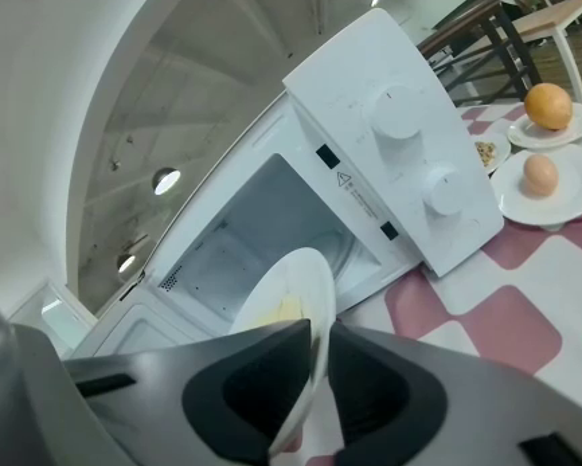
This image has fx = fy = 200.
I want to know how far the spot at (398,104) is from the camera.
a: 22.7 cm b: 10.3 cm c: 15.3 cm d: 6.9 cm
b
Which one's further back, the spot at (393,320) or the spot at (319,120)?
a: the spot at (393,320) b: the spot at (319,120)
a
dist the spot at (171,318) to the spot at (319,120)?
a: 18.1 cm b: 32.8 cm
b
How far away does the spot at (171,318) sit from the point where this was shot?
a: 19.3 cm b: 41.2 cm c: 28.2 cm d: 13.2 cm
c
The spot at (398,104) from the spot at (352,36), distance?
a: 10.0 cm b: 3.3 cm c: 5.8 cm
c
